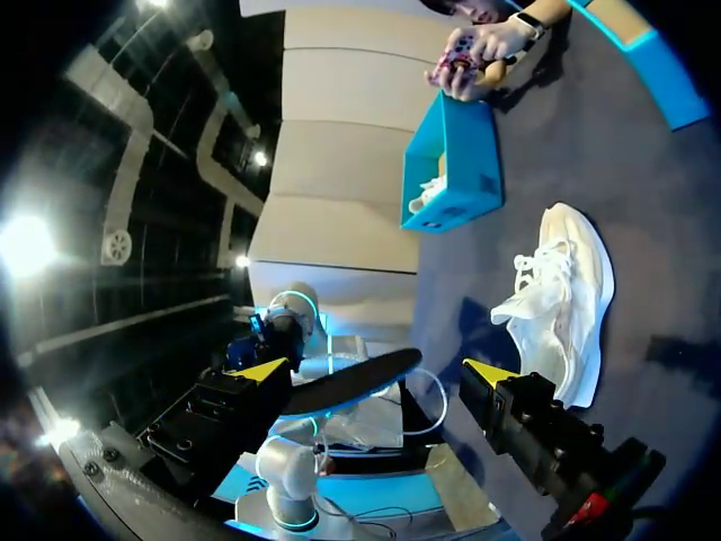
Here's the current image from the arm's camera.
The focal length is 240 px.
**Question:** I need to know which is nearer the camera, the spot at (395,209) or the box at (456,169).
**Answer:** The box at (456,169)

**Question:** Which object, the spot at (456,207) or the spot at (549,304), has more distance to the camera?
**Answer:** The spot at (456,207)

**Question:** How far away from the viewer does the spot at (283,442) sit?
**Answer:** 39.4 cm

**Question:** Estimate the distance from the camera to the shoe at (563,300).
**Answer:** 19.4 cm

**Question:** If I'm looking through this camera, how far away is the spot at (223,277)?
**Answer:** 502.9 cm

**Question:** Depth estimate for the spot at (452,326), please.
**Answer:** 65.2 cm

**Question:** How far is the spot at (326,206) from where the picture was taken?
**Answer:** 207.8 cm

